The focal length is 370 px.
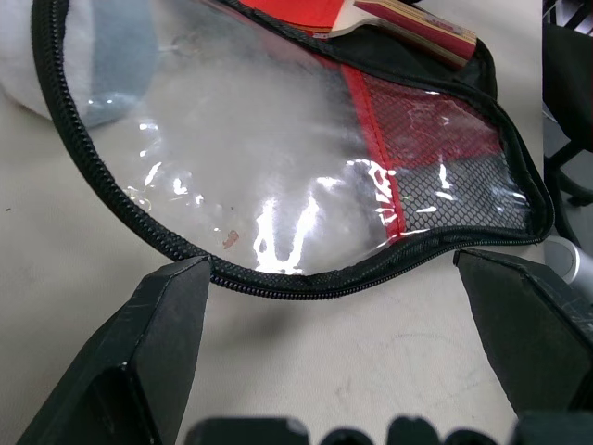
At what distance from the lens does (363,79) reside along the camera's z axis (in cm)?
20.8

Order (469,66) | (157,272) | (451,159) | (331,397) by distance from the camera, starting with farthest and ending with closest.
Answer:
(469,66), (451,159), (331,397), (157,272)

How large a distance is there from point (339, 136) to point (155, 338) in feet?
0.439

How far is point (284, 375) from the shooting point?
135 mm

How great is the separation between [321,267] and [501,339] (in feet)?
0.228

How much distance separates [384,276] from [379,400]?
0.048 metres

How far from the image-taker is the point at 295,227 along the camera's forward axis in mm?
146

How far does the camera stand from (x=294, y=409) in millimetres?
129

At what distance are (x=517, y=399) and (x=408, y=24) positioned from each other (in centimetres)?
25.7

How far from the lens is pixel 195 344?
0.292ft

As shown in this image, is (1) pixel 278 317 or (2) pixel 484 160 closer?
(1) pixel 278 317

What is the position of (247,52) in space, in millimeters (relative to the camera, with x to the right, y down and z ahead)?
(-25, -88, 186)

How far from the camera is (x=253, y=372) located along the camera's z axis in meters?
0.132

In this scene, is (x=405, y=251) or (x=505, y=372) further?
(x=405, y=251)

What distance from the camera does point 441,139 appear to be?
0.670ft

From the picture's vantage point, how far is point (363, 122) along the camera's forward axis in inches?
7.25

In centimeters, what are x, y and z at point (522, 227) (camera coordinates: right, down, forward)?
(11.9, 0.2, 19.1)

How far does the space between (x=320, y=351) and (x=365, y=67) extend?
162 mm

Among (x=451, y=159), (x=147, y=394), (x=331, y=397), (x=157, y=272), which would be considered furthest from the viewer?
(x=451, y=159)

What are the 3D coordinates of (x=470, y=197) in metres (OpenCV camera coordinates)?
(0.089, -0.014, 0.187)

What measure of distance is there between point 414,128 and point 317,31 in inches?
3.54

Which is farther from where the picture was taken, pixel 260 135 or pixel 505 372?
pixel 260 135

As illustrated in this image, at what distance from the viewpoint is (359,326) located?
15.3 cm
